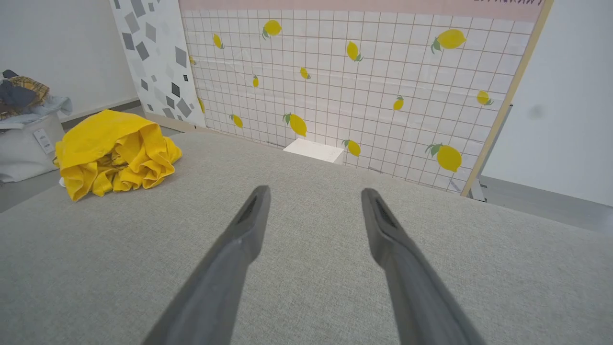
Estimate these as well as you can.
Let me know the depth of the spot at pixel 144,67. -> Approx. 128.6 centimetres.
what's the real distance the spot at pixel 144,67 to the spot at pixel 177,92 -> Approx. 24.8 centimetres.
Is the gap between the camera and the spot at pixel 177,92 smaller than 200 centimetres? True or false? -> True.
